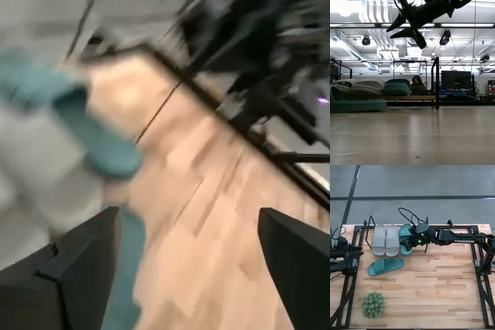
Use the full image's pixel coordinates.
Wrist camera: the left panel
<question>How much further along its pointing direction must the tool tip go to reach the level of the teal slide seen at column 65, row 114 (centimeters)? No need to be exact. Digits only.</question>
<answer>32</answer>
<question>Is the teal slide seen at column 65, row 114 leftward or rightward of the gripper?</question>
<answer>left</answer>
